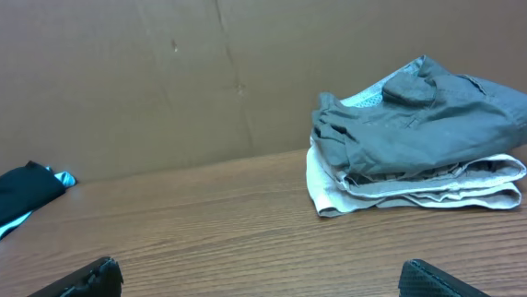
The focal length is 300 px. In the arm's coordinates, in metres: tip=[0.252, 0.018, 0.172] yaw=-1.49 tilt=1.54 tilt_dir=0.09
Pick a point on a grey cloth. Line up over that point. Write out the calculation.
Grey cloth: pixel (450, 119)
Going straight down, the gripper lands: below the picture
Gap right in the picture ≈ 0.244 m
Gap up in the picture ≈ 0.325 m
Picture right, in the arm's axes = (cos(yaw), sin(yaw)) = (cos(-1.49), sin(-1.49)) = (0.081, -0.997)
Picture up, in the arm's axes = (-sin(yaw), cos(yaw)) = (0.997, 0.081)
Move = gap right × picture right + gap up × picture up = 0.244 × (0.081, -0.997) + 0.325 × (0.997, 0.081) = (0.344, -0.217) m
Goal = tip + move = (0.252, 0.018) + (0.344, -0.217) = (0.596, -0.199) m
Distance to move = √(0.344² + (-0.217)²) = 0.407 m
Lined up to begin with (within 0.02 m)? 0.407 ≥ 0.02, so no
